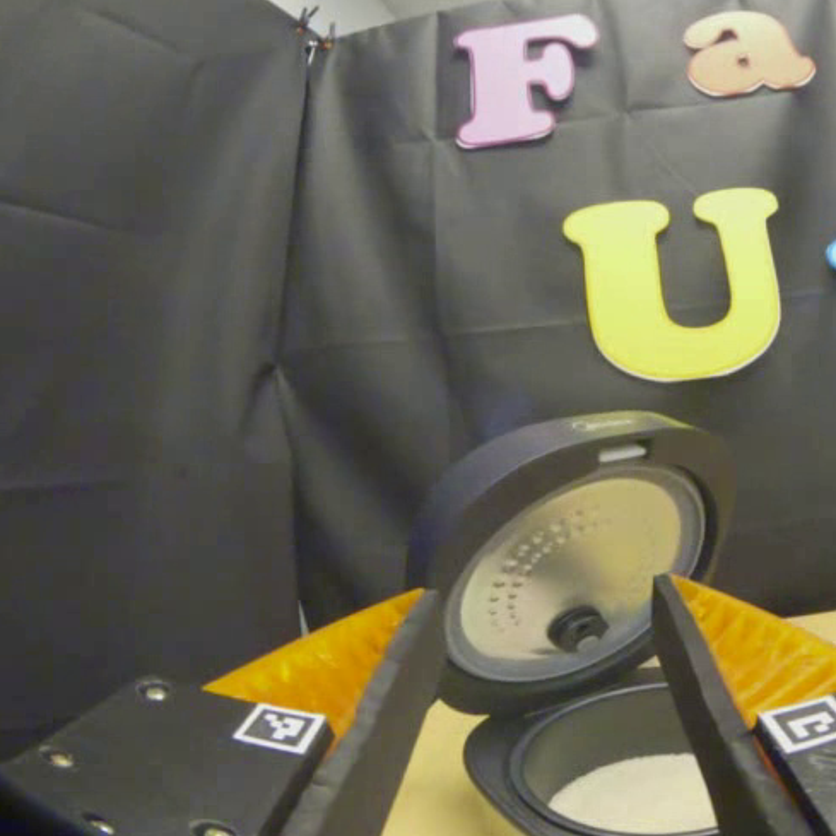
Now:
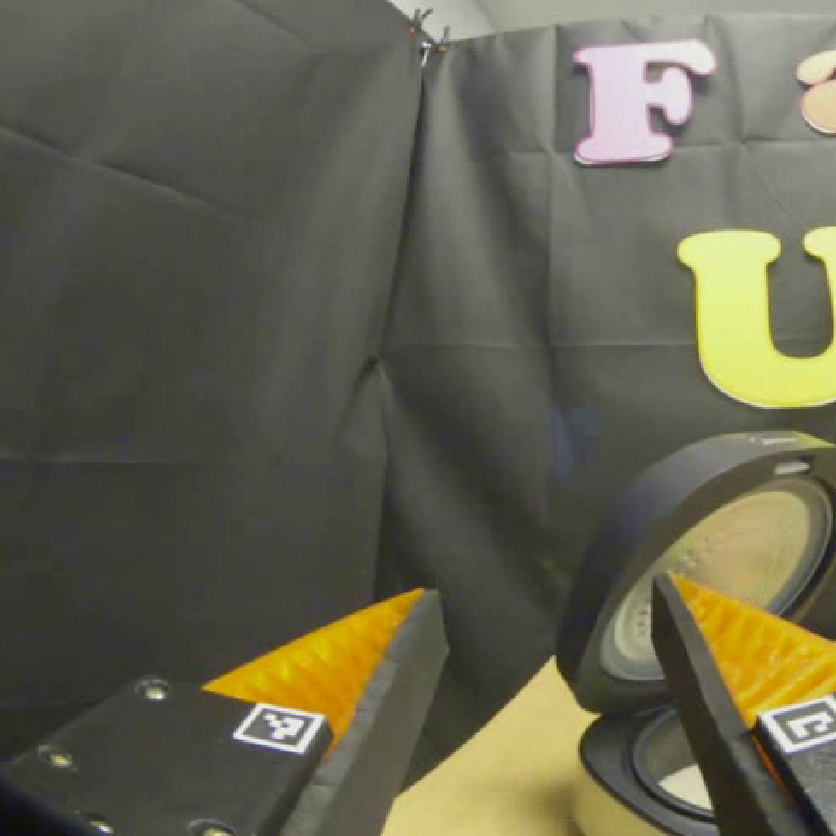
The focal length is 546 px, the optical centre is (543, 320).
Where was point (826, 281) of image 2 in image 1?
[720, 246]
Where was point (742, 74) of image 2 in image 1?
[627, 44]
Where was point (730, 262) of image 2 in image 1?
[618, 234]
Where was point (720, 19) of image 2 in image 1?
out of view
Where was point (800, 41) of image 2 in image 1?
[687, 7]
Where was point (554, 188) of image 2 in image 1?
[437, 175]
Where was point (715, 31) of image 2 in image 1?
[599, 4]
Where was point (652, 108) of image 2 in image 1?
[533, 86]
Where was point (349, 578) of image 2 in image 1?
[269, 585]
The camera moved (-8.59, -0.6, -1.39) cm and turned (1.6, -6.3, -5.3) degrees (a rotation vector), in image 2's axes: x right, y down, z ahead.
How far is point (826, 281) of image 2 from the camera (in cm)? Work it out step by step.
In image 1: (720, 246)
Lens distortion: too large to triangulate
Depth ≈ 83.0 cm
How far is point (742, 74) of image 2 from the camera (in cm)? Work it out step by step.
In image 1: (627, 44)
Lens distortion: too large to triangulate
Depth ≈ 101.8 cm
